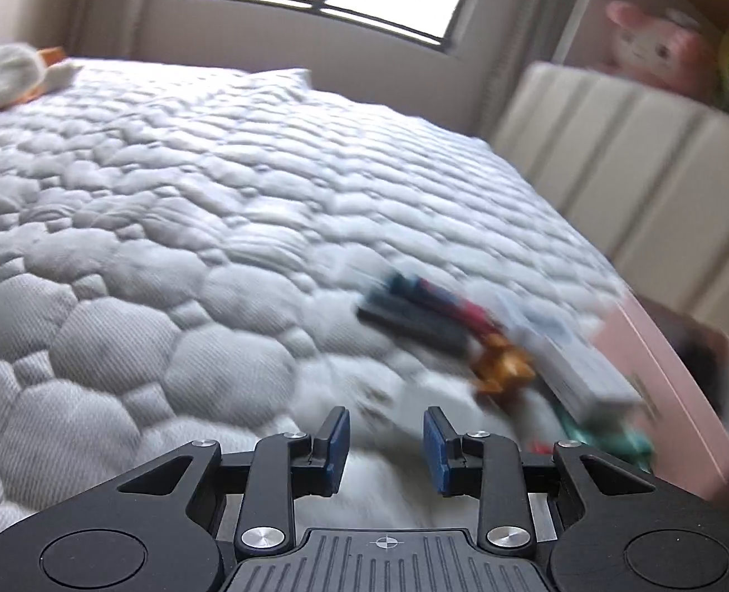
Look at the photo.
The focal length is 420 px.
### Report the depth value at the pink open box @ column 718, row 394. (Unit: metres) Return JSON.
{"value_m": 0.295}

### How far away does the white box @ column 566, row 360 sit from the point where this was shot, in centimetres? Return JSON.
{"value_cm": 26.0}

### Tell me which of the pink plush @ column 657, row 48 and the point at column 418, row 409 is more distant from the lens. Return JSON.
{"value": "pink plush @ column 657, row 48"}

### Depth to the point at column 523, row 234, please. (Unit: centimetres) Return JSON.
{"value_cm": 55.6}

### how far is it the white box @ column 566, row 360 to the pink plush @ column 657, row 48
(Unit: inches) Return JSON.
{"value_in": 44.2}

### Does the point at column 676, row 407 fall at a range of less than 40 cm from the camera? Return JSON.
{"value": true}

